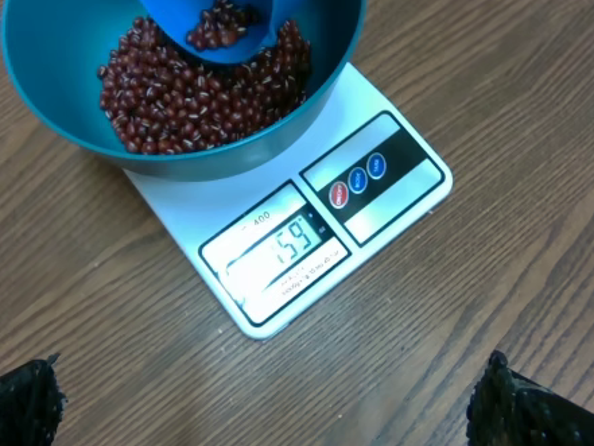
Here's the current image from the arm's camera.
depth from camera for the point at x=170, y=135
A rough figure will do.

23 centimetres

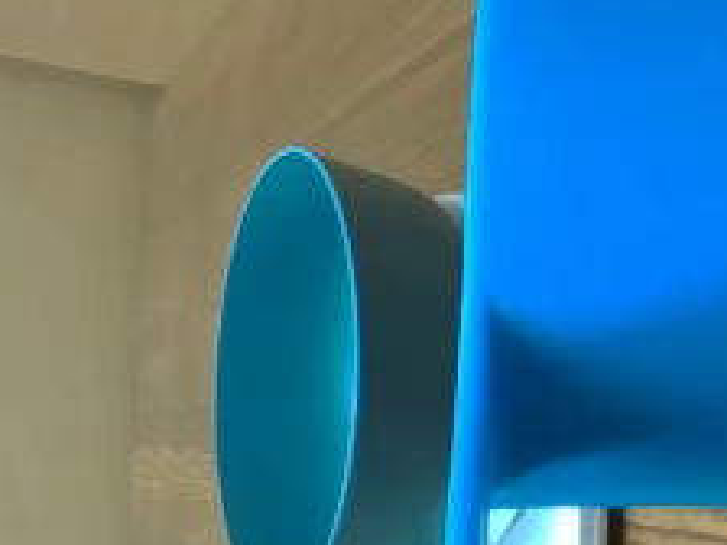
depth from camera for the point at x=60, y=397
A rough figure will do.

108 centimetres

